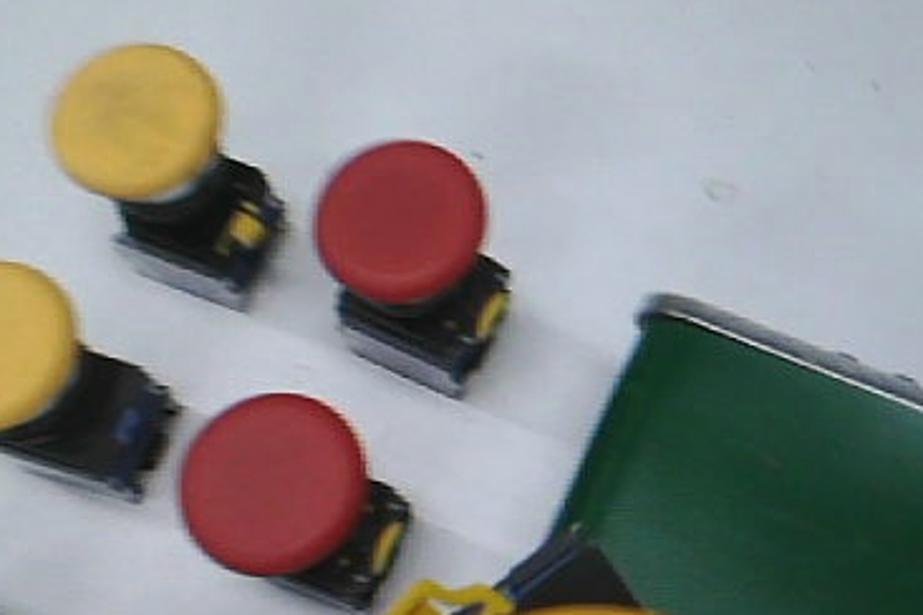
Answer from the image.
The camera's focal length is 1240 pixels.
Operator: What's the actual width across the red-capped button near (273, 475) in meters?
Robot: 0.04 m.
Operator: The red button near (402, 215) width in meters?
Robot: 0.04 m.
